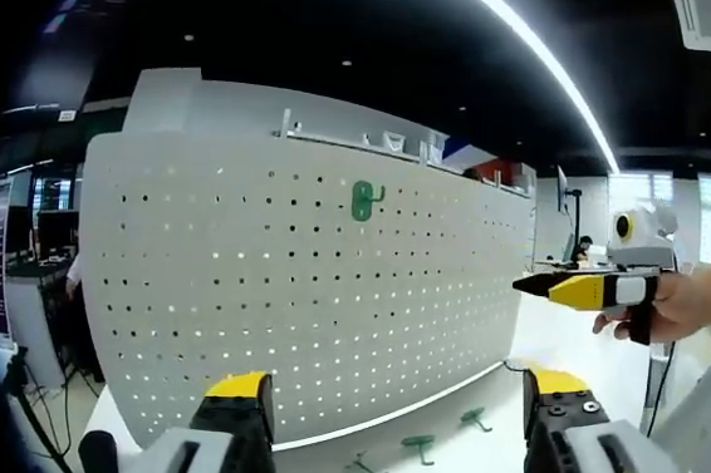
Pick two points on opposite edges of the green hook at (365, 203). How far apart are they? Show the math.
True size ≈ 4.5 cm
Edges: (361, 221), (370, 184)
Size in the image = √((370 − 361)² + (221 − 184)²) = 38 px
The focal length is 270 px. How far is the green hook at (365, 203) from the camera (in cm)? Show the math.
Distance from the camera = focal length × true size / size in the image = 270 × 4.5 / 38 = 32.0 cm
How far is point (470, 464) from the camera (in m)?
0.249
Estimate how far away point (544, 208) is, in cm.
484.8
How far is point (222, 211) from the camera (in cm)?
20.6
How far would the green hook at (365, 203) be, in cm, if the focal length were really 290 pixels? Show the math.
Distance from the camera = focal length × true size / size in the image = 290 × 4.5 / 38 = 34.3 cm
